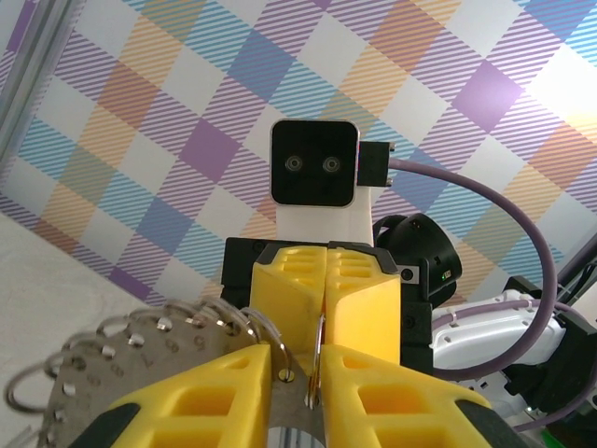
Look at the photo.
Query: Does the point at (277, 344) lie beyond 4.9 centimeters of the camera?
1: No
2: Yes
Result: 2
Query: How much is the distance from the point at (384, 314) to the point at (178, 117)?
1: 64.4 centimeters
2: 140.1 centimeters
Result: 1
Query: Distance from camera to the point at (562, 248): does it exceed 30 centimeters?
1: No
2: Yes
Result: 2
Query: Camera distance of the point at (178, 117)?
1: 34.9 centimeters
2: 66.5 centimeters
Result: 2
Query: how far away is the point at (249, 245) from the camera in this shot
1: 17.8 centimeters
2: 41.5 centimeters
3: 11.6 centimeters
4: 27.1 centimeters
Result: 1
